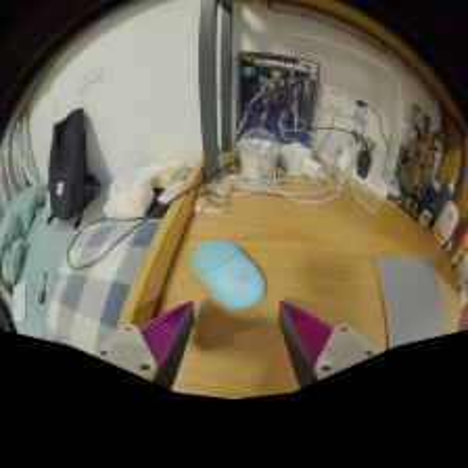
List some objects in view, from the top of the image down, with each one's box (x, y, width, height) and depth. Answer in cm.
1. clear plastic dome container: [236, 127, 44, 53]; 33.0 cm
2. white power adapter: [282, 142, 29, 34]; 37.9 cm
3. white power adapter: [303, 159, 21, 23]; 37.8 cm
4. white power strip: [351, 169, 38, 32]; 38.6 cm
5. white power strip: [157, 173, 31, 32]; 49.3 cm
6. white cable: [228, 176, 102, 20]; 36.3 cm
7. white plastic bag: [102, 182, 53, 37]; 43.3 cm
8. light blue computer mouse: [190, 240, 75, 69]; 21.0 cm

